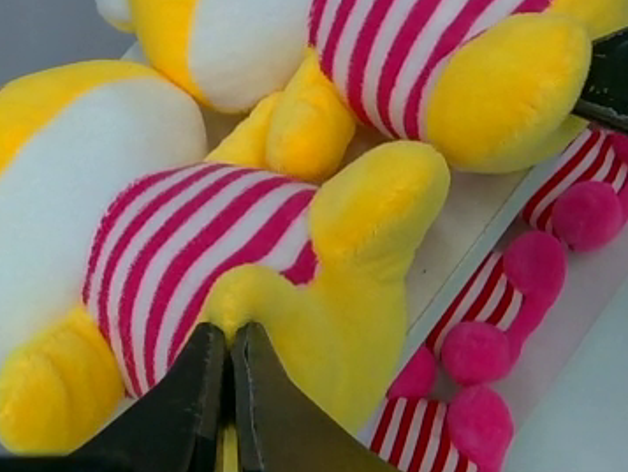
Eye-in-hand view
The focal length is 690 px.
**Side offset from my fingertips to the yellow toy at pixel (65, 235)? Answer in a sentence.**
Seen from the wrist camera, the yellow toy at pixel (65, 235) is offset from the fingertips by 1.9in left.

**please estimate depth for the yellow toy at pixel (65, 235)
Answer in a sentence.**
The photo places the yellow toy at pixel (65, 235) at a depth of 8.0in.

